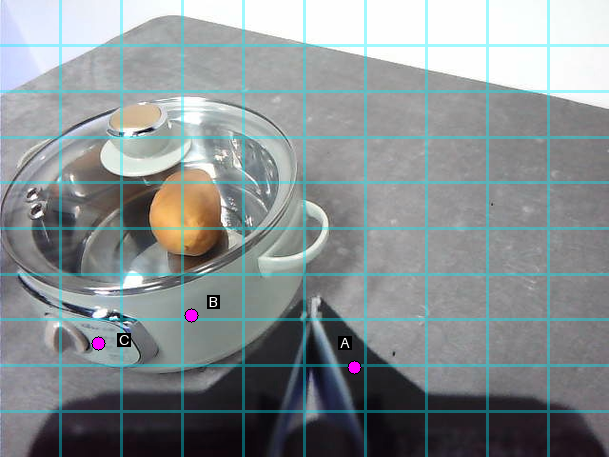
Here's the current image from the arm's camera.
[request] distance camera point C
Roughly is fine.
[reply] About 31 cm
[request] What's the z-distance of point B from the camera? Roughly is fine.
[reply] About 31 cm
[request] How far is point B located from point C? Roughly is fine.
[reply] About 7 cm
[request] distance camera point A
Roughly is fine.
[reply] About 9 cm
